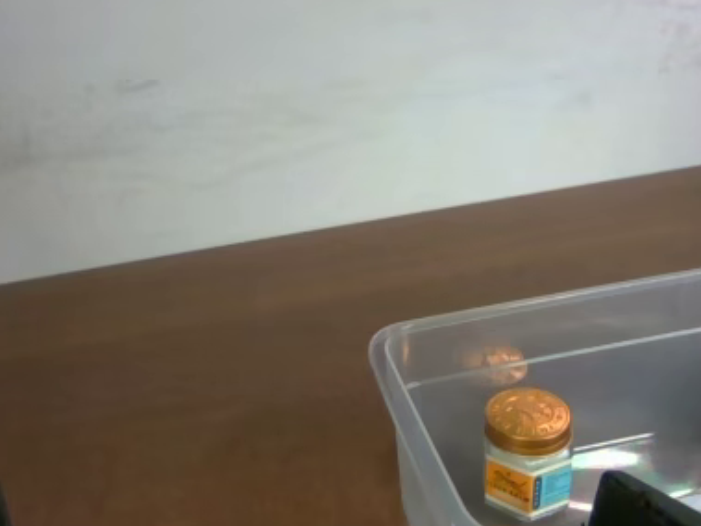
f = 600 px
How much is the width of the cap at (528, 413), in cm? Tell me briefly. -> I'd say 4cm.
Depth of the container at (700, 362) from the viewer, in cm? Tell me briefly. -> Roughly 32cm.
